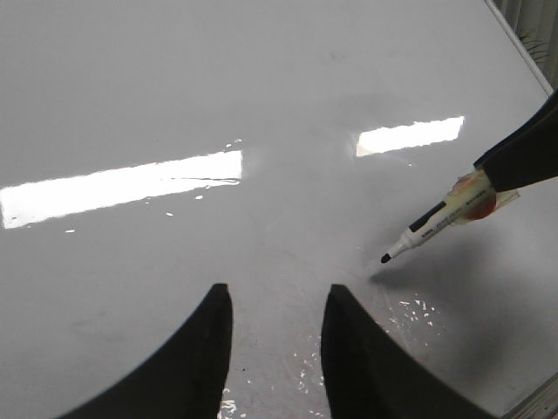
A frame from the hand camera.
Operator: depth of the surface at (78,161)
Roughly is fine. Don't use digits.
Robot: twenty-five centimetres
Operator: Can you tell how far the marker pen near (432,223) is from the camera? Roughly is fine. Don't use digits.
Robot: twenty-nine centimetres
Operator: Please report the distance between the lens and the surface at (18,72). Roughly is fine. Don't use digits.
Robot: twenty-six centimetres
Operator: Looking at this photo, what's the depth of the surface at (327,150)? Roughly is fine. Don't use digits.
Robot: thirty-four centimetres
Operator: Camera-to-surface at (8,64) range? Roughly is fine. Don't use digits.
Robot: twenty-six centimetres
